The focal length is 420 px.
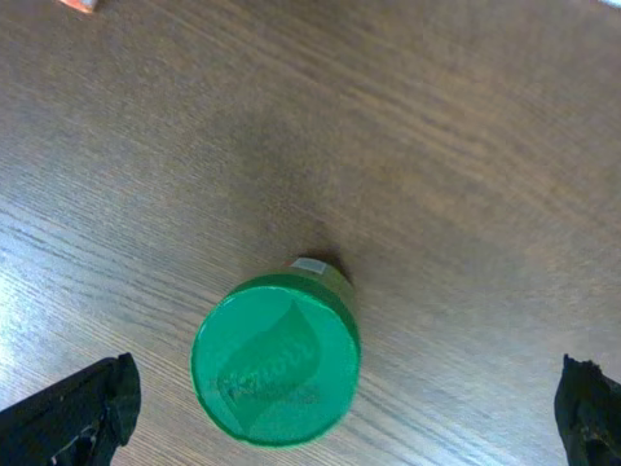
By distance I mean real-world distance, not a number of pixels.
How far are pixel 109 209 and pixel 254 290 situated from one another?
138 millimetres

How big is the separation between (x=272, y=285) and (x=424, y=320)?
0.378 feet

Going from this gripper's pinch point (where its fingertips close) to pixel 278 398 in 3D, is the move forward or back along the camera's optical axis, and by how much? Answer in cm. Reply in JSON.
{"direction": "forward", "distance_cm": 6.8}

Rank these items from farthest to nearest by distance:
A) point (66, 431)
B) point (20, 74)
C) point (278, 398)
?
point (20, 74)
point (278, 398)
point (66, 431)

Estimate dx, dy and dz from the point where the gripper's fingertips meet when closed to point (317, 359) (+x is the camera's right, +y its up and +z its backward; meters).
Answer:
(-0.003, -0.013, -0.065)

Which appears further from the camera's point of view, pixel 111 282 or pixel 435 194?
pixel 111 282

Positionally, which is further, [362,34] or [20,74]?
[20,74]

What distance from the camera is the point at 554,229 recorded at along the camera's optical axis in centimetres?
22.5

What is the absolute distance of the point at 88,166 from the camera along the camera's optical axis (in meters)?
0.251

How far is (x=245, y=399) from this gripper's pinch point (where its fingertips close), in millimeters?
81

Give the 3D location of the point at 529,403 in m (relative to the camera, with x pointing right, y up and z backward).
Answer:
(0.127, -0.098, -0.234)

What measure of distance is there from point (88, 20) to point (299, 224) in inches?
6.59

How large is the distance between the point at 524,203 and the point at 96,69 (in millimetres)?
254

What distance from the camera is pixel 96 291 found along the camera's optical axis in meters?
0.257

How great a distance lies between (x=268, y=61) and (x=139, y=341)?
18.0 centimetres

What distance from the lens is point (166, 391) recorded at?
25.7cm

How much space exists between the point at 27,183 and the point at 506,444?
12.60 inches

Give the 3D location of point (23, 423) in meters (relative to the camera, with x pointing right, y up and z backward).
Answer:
(-0.044, -0.030, -0.068)

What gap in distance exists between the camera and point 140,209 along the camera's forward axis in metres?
0.250

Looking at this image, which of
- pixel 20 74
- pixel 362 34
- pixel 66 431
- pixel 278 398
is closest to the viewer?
pixel 66 431

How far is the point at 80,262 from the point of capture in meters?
0.256

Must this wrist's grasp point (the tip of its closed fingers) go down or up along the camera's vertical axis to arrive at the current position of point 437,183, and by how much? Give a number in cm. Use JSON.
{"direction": "up", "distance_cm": 6.2}

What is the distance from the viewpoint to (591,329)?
8.93 inches

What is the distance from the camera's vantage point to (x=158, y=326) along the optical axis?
10.01 inches

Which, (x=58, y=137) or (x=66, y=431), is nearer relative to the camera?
(x=66, y=431)

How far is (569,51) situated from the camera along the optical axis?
0.218 meters

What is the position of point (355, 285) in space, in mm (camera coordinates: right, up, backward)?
(26, -30, -240)
